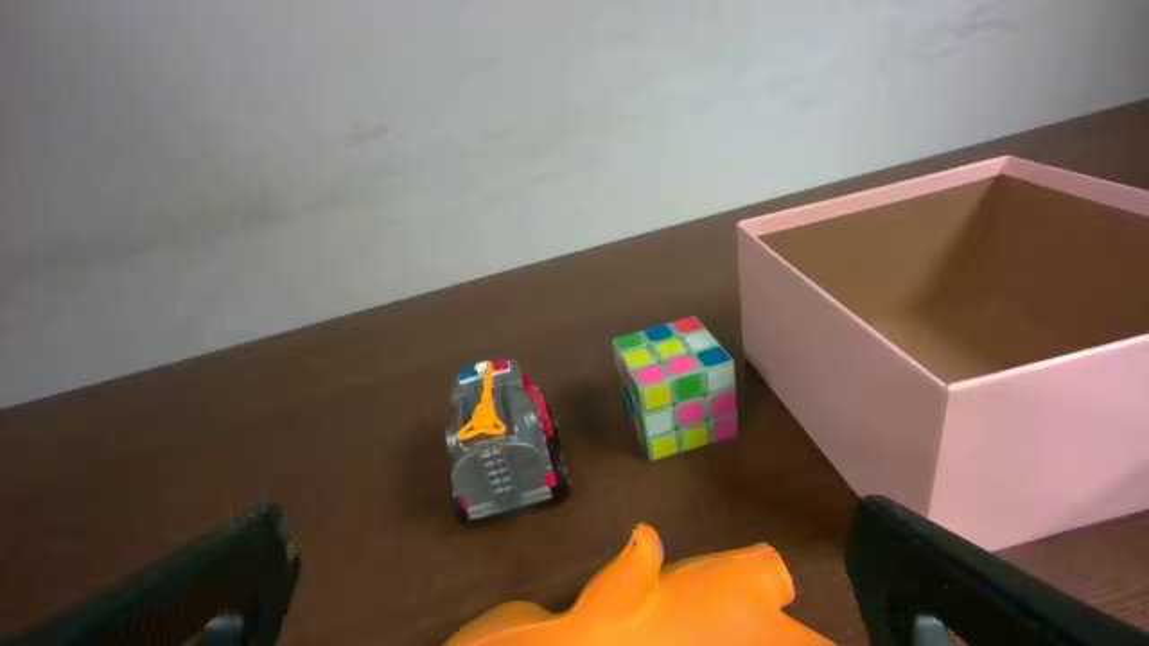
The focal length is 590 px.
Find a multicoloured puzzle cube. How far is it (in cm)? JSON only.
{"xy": [672, 359], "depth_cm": 33.6}
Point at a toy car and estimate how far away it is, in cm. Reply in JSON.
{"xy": [505, 449], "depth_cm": 29.0}
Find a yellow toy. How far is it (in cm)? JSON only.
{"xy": [711, 602], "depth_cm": 21.1}
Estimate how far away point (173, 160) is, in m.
0.52
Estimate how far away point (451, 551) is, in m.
0.32
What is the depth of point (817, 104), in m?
0.63
